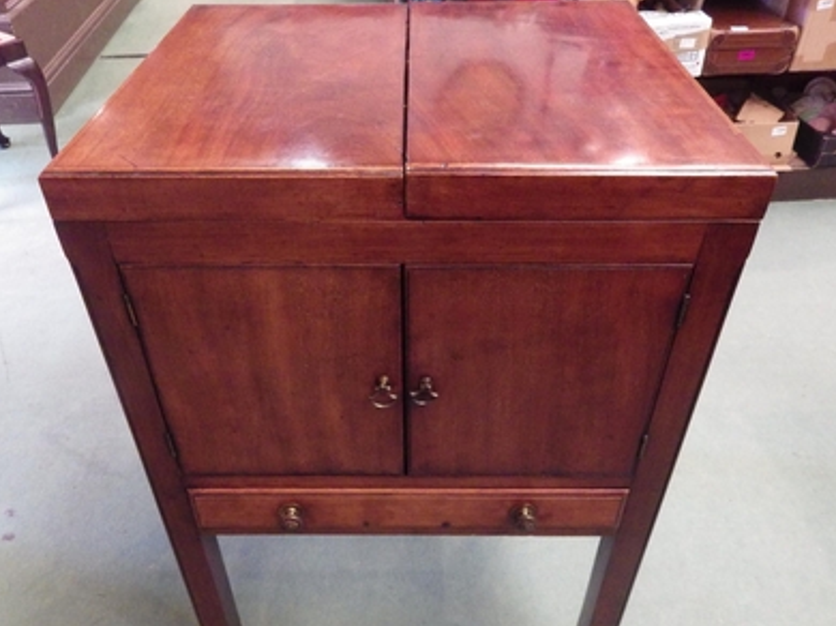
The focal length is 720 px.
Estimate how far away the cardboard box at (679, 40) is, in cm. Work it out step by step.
Endpoints: (643, 10), (700, 76)
Physical size ≈ 23.1 cm
Size in the image = √((700 - 643)² + (76 - 10)²) = 87 px
Distance = focal length · physical size / size in the image = 720 · 23.1 / 87 = 191.2 cm
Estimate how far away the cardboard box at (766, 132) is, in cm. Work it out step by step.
Endpoints: (736, 112), (793, 151)
Physical size ≈ 22.1 cm
Size in the image = √((793 - 736)² + (151 - 112)²) = 69 px
Distance = focal length · physical size / size in the image = 720 · 22.1 / 69 = 230.6 cm
